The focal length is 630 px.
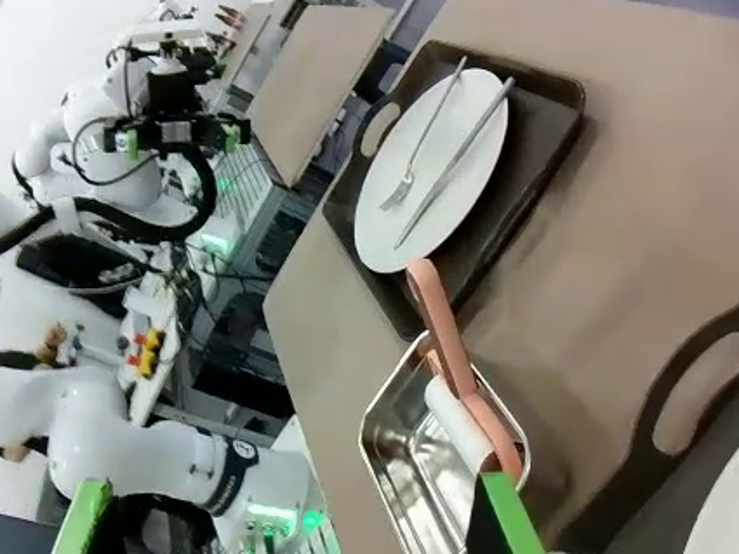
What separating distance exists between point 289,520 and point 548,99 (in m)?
0.690

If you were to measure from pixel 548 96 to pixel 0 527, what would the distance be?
121.8 centimetres

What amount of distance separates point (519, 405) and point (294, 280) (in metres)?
0.539

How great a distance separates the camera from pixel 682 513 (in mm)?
322

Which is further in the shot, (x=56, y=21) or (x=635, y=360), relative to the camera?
(x=56, y=21)

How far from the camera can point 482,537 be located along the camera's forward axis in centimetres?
12.6

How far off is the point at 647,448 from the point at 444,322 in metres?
0.150

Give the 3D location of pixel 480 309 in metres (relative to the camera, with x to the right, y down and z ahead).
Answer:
(0.100, 0.029, 0.563)

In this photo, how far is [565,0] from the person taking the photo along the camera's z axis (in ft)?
2.102

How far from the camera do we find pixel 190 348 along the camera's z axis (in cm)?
201.5

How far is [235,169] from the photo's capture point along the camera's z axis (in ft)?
7.570

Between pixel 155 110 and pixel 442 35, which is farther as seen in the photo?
pixel 442 35

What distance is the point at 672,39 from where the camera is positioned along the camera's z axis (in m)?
0.483

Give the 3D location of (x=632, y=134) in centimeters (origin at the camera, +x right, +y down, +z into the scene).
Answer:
(21.9, -12.0, 48.9)

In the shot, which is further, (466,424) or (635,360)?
(466,424)

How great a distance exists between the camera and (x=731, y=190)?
0.386 metres

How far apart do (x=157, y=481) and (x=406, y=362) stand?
486mm

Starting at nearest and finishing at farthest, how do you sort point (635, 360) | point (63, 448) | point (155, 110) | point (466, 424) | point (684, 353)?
1. point (684, 353)
2. point (635, 360)
3. point (466, 424)
4. point (155, 110)
5. point (63, 448)

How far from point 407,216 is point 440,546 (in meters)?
0.385

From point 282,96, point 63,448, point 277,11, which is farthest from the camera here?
point 277,11

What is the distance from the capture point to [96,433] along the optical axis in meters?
0.767

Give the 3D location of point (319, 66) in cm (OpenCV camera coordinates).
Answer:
(-16.3, -72.4, 209.0)

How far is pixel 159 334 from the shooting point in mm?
2083
